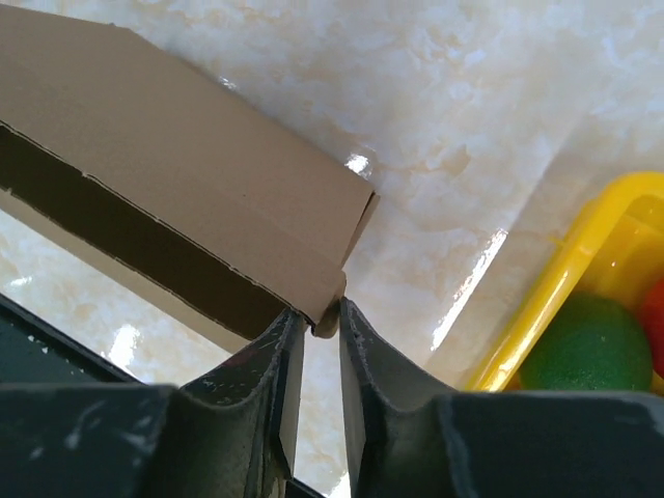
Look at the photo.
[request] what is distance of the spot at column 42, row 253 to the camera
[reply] 34.1 centimeters.
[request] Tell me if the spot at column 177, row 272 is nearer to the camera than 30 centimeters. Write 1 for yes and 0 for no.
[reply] 1
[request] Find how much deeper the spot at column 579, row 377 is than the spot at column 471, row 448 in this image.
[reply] 17.5 centimeters.
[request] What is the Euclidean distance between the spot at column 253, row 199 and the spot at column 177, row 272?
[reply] 4.9 centimeters.
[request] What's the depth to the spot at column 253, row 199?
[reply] 15.7 centimeters.
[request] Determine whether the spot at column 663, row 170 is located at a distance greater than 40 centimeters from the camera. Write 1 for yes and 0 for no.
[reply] 0
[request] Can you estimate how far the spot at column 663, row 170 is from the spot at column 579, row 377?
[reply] 14.3 centimeters.
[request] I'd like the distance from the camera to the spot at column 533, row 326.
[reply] 21.5 centimeters.
